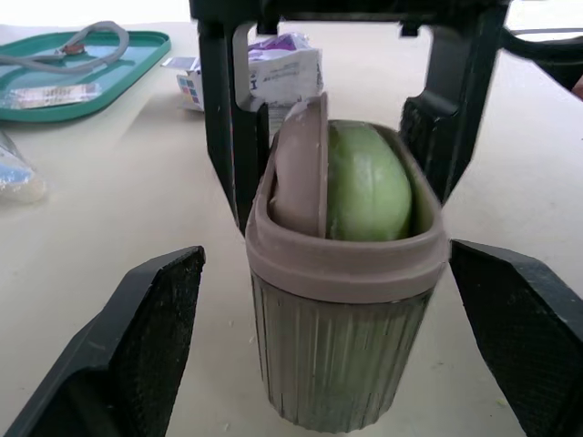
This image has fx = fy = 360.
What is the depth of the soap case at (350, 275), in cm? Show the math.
True span ≈ 4.2 cm
Edges: (246, 235), (427, 305)
Apparent span = sqrt((427 - 246)^2 + (305 - 235)^2) = 194 px
Distance = focal length * true span / apparent span = 360 * 4.2 / 194 = 7.8 cm
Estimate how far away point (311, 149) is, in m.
0.07
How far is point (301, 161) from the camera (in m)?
0.07
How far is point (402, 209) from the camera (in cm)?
7.5
